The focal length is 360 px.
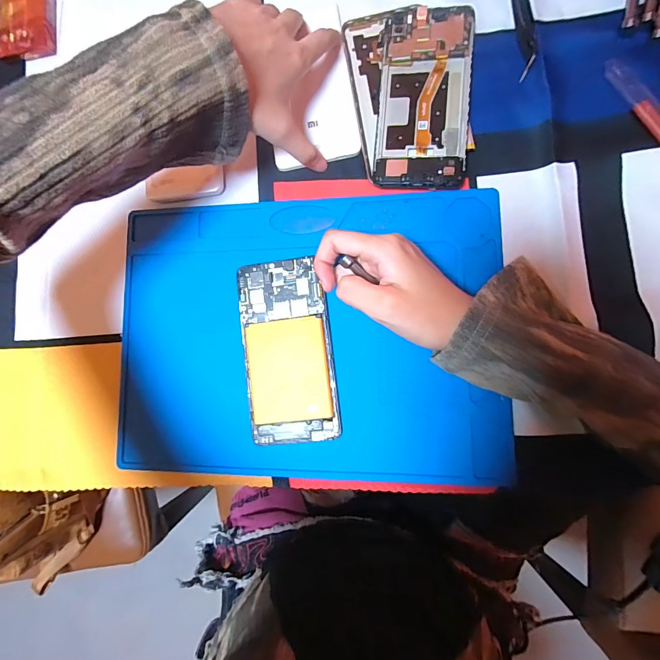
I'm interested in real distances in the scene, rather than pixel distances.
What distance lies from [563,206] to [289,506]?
42.4cm

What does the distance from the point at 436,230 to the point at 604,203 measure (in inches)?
4.89

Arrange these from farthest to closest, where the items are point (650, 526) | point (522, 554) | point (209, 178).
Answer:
point (650, 526)
point (522, 554)
point (209, 178)

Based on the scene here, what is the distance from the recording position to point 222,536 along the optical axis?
17.69 inches

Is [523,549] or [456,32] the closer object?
[456,32]

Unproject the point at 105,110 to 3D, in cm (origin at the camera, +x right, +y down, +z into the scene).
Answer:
(-11.7, -11.5, 17.4)

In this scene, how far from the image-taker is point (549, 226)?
276mm

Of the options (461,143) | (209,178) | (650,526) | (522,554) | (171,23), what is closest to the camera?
(171,23)

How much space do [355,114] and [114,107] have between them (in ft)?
0.631

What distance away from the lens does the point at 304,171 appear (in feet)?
1.006

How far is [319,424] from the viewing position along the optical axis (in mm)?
287

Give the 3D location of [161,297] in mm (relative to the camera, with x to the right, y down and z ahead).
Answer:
(-151, -30, 312)

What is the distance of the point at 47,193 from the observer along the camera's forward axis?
18.0cm

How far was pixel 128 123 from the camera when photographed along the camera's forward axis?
182mm

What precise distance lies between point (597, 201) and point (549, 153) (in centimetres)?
5.2

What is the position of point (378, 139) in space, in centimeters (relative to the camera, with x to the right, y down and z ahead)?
(3.9, -15.7, 28.4)

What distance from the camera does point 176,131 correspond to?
20.5 cm

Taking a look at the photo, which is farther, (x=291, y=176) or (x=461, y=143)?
(x=291, y=176)

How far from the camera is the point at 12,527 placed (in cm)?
47.8

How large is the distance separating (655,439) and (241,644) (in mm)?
385

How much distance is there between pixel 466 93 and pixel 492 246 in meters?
0.123

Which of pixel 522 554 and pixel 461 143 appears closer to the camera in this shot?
pixel 461 143

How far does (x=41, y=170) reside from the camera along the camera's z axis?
0.171 m
